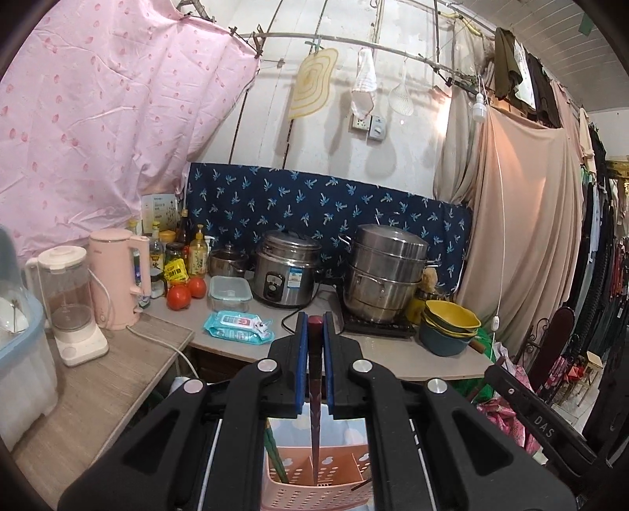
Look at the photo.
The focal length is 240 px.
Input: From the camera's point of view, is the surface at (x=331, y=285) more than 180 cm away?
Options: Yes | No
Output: No
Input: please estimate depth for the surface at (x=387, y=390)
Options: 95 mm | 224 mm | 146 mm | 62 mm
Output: 62 mm
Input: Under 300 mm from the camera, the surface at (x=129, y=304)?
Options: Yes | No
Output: No
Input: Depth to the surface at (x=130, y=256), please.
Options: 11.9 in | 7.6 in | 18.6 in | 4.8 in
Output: 18.6 in
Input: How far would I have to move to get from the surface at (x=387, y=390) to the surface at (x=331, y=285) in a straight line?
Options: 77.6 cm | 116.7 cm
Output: 116.7 cm
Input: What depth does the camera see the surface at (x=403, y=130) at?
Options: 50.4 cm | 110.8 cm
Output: 110.8 cm
